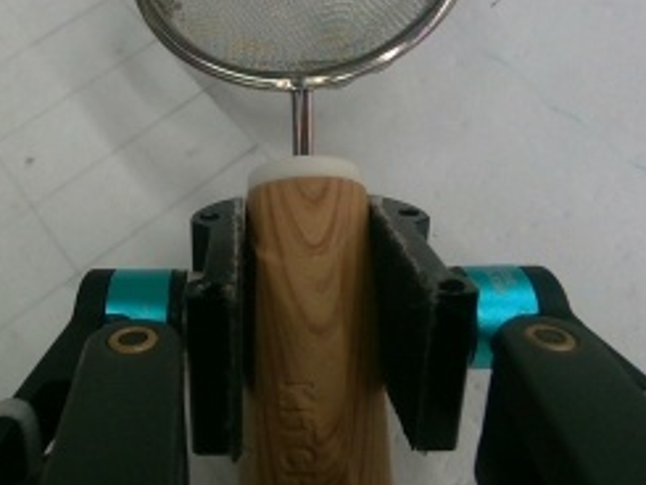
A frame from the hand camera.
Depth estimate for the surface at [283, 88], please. approx. 3.8 inches
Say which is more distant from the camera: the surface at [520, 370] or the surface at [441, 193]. the surface at [441, 193]
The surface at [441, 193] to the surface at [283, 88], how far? approx. 1.8 inches
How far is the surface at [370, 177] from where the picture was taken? approx. 4.9 inches
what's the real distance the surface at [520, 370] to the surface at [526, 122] approx. 3.2 inches
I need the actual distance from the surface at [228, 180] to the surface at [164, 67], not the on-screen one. approx. 1.4 inches
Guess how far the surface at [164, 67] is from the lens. approx. 5.2 inches
